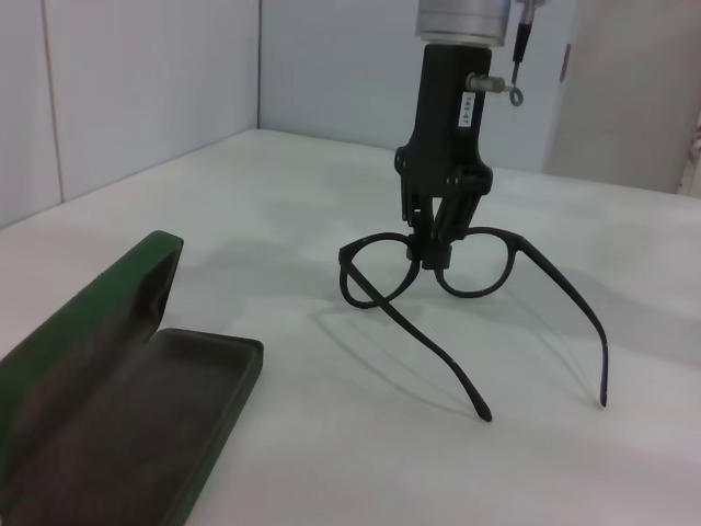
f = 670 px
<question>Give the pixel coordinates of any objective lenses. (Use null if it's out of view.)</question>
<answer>null</answer>
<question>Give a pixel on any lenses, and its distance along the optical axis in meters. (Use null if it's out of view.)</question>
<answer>(482,264), 0.558 meters</answer>
